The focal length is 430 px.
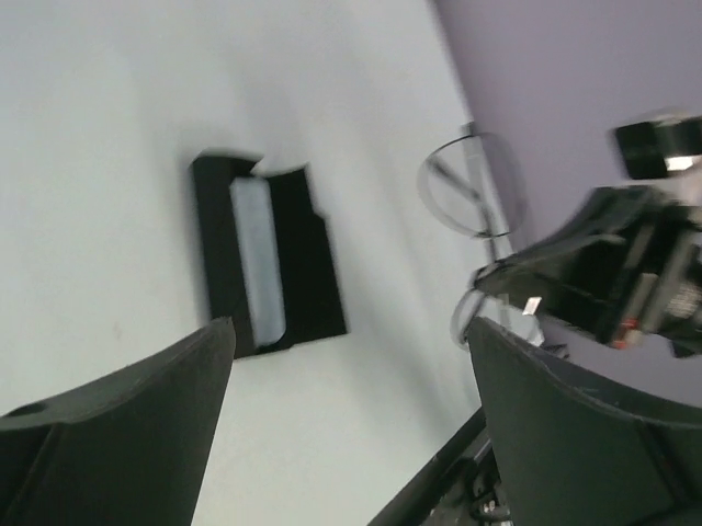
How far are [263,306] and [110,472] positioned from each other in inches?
11.29

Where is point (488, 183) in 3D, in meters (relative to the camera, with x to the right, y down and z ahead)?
(0.227, -0.141, 0.727)

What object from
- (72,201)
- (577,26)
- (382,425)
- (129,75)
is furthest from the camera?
(577,26)

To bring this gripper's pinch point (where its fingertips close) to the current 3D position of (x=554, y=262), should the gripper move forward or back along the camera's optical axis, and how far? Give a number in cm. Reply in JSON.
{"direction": "forward", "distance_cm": 11.4}

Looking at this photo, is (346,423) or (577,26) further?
(577,26)

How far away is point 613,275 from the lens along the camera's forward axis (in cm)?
26.3

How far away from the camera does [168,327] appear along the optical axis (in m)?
0.30

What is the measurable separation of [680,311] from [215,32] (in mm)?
436

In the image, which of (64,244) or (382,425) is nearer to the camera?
(64,244)

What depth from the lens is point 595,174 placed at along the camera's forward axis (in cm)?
69.2

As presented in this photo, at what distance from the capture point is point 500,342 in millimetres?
117

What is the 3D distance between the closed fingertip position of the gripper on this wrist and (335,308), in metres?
0.22

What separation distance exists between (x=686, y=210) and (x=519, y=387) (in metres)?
0.23

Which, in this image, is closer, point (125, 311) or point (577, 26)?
point (125, 311)

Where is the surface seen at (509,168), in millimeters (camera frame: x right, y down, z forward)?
(281, -179, 775)

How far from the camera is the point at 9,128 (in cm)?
26.4

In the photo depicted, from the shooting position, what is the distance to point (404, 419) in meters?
0.45

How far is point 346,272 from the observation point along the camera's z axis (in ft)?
1.45

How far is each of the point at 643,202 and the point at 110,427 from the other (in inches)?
11.61

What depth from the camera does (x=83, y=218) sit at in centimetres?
28.1

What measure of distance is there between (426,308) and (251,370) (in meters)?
0.25

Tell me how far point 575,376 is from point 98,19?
39.2 cm

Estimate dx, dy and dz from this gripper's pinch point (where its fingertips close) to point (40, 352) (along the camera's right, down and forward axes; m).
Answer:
(-0.183, 0.033, 0.099)

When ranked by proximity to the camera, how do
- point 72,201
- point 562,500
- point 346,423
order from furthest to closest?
1. point 346,423
2. point 72,201
3. point 562,500

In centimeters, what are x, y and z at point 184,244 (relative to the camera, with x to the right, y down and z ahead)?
(-13.0, -1.6, 32.6)

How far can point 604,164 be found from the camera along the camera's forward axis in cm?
68.0

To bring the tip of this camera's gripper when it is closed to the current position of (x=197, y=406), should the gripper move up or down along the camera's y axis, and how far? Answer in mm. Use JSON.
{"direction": "down", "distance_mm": 19}
